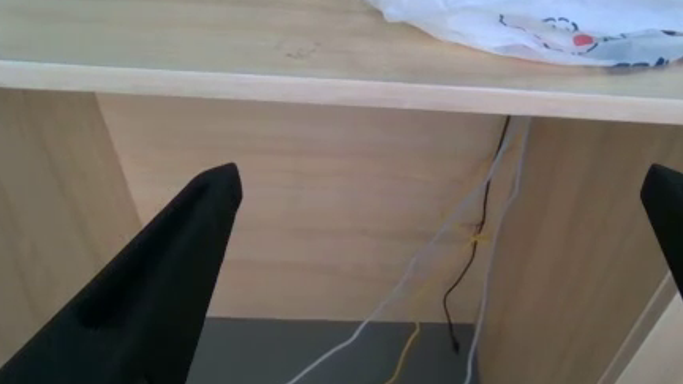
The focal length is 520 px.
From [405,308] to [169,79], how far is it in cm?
98.6

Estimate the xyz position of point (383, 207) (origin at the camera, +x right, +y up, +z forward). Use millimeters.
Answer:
(83, -31, 1012)

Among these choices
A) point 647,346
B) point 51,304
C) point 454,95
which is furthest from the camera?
point 51,304

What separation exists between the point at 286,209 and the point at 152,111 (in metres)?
0.30

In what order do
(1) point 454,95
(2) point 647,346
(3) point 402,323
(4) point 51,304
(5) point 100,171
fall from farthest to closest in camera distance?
(3) point 402,323 → (5) point 100,171 → (4) point 51,304 → (2) point 647,346 → (1) point 454,95

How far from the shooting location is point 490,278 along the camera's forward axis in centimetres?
106.3

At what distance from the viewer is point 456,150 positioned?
89.9 centimetres

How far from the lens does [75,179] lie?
86.3 cm

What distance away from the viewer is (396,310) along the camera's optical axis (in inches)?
48.49

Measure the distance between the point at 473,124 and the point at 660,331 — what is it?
0.48 m

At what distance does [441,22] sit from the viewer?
0.35 m

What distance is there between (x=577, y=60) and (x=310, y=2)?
0.686ft

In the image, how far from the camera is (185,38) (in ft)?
1.22

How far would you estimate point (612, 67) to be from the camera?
13.71 inches

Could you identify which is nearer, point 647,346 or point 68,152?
point 647,346

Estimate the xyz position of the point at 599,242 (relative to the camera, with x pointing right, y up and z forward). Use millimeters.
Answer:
(306, -60, 579)

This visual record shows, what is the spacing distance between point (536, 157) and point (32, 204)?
0.74 meters

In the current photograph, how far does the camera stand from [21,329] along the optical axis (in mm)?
765

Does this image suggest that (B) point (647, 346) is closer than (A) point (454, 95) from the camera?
No

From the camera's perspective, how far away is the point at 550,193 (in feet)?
2.42

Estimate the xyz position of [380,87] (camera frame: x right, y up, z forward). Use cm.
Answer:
(2.5, 6.7, 33.3)

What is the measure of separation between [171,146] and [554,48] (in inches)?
30.25

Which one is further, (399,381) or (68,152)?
(399,381)
